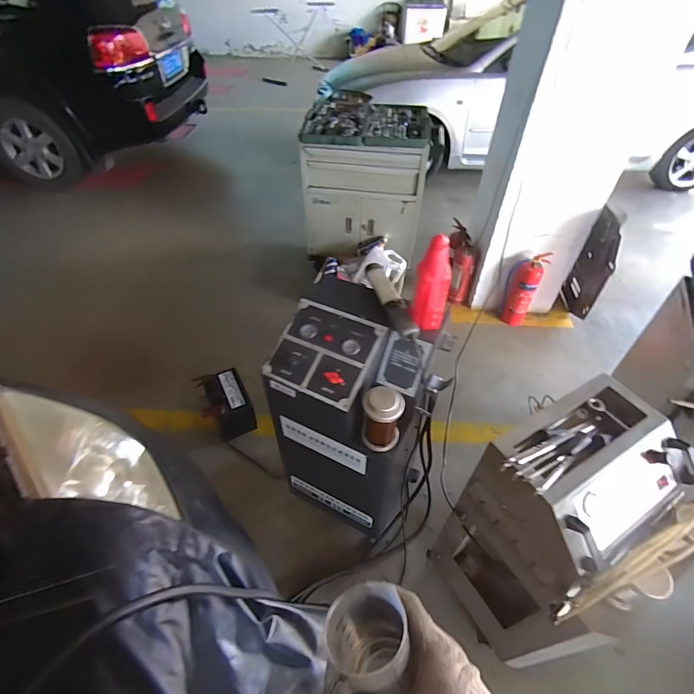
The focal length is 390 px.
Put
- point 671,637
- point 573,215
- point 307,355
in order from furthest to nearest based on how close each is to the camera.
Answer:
1. point 573,215
2. point 671,637
3. point 307,355

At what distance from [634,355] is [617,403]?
72.5 cm

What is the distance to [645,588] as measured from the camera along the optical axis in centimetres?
74.3

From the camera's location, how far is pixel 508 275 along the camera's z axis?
7.792 feet

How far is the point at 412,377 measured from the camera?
105.3 cm

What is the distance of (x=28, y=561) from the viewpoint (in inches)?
22.48

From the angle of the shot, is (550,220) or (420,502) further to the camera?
(550,220)

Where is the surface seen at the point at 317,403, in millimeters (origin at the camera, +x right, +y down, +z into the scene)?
(-85, 163, 1119)

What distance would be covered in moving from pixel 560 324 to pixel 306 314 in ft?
7.068

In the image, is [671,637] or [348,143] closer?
[671,637]

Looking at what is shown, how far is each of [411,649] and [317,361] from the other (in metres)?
0.758

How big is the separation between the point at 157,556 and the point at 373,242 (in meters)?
2.279

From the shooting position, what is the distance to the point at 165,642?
541mm

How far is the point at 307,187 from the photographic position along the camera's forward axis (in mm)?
2456

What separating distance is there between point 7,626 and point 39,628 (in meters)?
0.051

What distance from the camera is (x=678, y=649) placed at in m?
1.328

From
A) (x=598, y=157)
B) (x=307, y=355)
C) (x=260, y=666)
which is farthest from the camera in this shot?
(x=598, y=157)

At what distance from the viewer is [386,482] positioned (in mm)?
1496

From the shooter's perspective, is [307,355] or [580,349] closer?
[307,355]

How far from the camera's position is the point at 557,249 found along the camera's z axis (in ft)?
7.714

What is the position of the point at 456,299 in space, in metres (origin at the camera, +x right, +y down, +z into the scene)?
(0.731, -0.316, 2.573)

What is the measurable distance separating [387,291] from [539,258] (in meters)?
1.534

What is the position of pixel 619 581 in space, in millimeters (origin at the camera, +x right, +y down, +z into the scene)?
(520, 448, 740)
